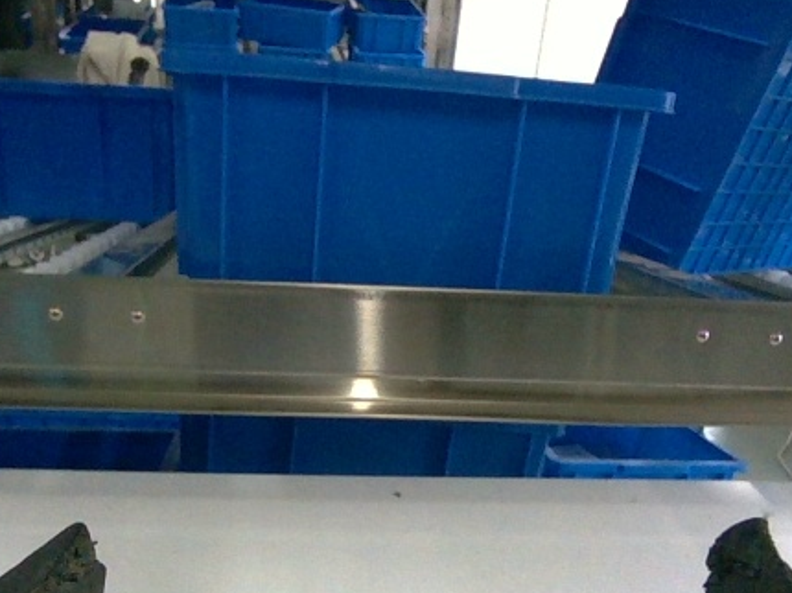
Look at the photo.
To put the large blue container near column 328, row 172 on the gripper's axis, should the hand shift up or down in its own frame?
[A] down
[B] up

A

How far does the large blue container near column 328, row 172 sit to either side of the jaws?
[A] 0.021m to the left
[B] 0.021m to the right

A

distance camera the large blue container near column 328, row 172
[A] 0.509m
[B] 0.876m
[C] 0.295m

A

